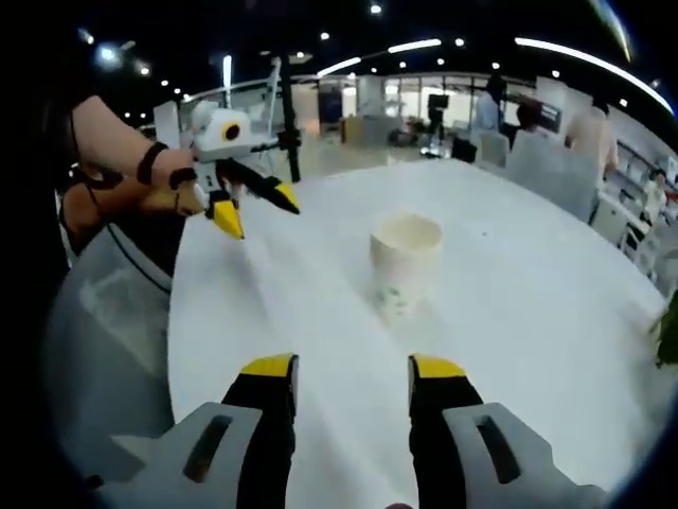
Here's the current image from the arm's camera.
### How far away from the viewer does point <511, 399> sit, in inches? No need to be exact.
6 in.

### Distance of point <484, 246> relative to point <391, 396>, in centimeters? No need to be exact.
33 cm.

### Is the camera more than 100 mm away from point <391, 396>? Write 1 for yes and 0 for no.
1

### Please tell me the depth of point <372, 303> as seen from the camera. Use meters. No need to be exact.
0.28 m.

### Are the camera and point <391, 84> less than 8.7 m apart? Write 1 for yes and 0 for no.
1

